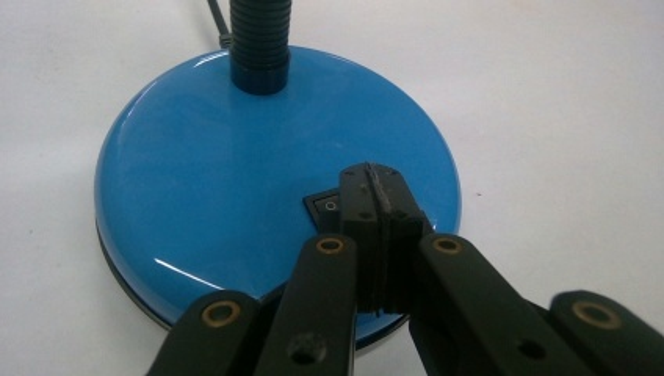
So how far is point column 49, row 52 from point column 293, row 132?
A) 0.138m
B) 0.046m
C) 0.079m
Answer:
A
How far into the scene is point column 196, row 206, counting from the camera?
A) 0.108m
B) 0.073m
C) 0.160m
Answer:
A
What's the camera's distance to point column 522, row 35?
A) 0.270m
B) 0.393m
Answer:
A
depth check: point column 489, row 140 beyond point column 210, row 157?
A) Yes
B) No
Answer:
A
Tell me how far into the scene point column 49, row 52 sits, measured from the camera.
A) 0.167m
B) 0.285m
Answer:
A
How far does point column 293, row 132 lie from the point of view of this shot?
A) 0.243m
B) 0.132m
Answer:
B
